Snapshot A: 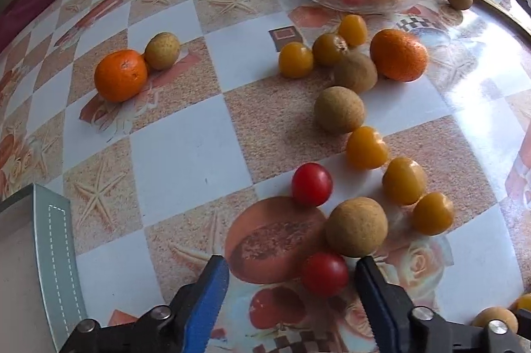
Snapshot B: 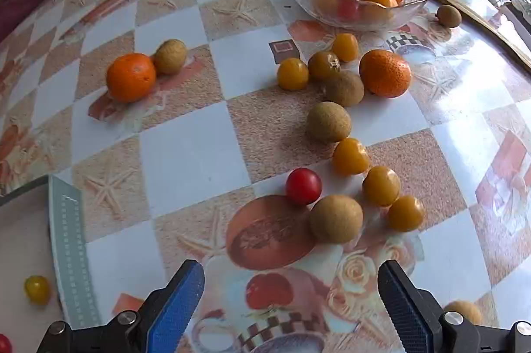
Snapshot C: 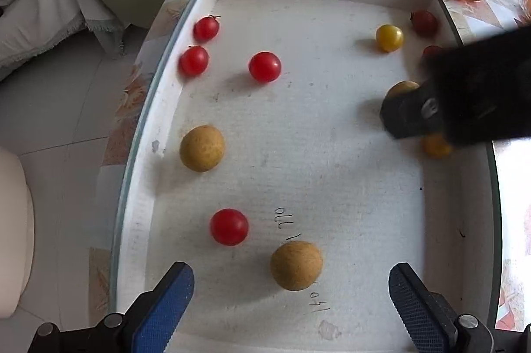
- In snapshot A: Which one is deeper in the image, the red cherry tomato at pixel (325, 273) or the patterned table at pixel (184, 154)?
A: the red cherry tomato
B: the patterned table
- B
